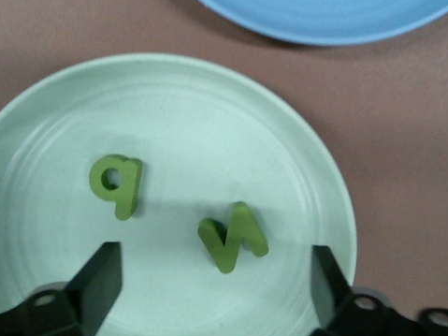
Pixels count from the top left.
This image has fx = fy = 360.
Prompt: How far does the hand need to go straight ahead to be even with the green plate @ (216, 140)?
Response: 28 millimetres

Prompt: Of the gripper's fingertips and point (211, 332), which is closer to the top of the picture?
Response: The gripper's fingertips

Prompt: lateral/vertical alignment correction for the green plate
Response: Left: 2 millimetres; up: 54 millimetres

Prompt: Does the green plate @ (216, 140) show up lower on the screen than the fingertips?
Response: No

